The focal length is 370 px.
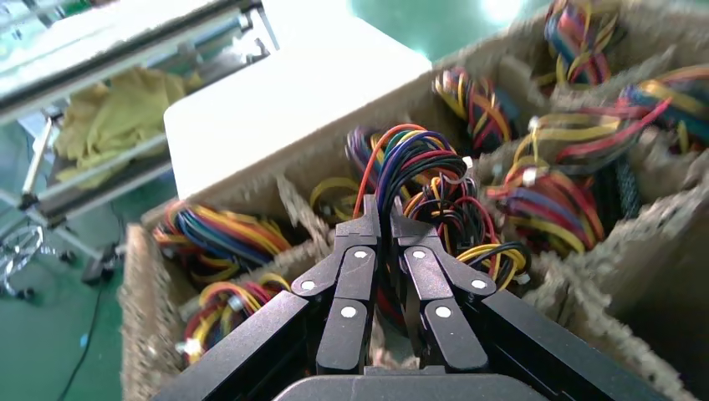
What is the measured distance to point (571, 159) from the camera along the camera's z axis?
201mm

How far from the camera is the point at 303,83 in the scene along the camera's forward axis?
33.68 inches

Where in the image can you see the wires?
(410, 165)

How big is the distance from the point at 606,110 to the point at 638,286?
0.110m

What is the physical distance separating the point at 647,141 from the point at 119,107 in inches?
60.65

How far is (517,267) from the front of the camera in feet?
0.569

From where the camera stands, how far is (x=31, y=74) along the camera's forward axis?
1103 millimetres

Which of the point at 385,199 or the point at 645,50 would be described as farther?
the point at 645,50

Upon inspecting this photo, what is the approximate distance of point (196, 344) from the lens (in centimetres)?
16.8

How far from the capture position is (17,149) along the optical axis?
2070 mm

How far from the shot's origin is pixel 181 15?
3.694 feet

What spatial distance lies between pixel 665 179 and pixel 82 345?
6.180 feet

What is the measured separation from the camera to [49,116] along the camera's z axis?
66.97 inches

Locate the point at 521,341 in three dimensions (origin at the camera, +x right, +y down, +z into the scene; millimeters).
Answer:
(38, 32, 85)

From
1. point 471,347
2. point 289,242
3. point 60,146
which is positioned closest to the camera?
point 471,347

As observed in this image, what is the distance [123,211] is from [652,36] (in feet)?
7.429

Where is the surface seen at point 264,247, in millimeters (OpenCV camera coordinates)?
(-58, 27, 228)

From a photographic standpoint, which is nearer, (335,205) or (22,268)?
(335,205)
